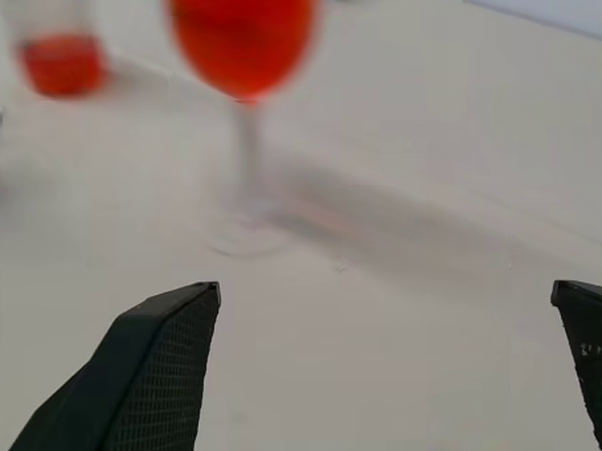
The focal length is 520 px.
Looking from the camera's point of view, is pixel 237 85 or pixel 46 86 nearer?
pixel 237 85

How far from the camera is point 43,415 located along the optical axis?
0.201 ft

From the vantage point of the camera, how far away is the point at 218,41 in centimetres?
22.4

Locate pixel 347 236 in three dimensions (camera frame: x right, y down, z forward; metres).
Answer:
(0.027, 0.007, 0.304)

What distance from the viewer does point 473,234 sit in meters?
0.310

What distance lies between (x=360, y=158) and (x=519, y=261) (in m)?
0.131

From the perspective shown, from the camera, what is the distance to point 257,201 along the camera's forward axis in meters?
0.324

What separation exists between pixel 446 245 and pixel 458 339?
2.80 inches

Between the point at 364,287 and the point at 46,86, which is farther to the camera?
the point at 46,86

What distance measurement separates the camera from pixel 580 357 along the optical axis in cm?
9.0

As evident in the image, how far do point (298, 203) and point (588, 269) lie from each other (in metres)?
0.175

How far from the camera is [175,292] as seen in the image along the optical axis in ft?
0.307

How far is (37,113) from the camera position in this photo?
391mm

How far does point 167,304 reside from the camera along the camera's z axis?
0.083 metres

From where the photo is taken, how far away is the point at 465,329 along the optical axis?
25.1 centimetres

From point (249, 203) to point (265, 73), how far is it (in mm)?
102

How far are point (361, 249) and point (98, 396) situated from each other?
24.1 cm

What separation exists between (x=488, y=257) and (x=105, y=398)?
0.267 meters

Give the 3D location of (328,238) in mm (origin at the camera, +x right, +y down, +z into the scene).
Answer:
(16, 8, 302)

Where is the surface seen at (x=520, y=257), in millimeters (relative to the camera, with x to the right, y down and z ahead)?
(128, 19, 295)
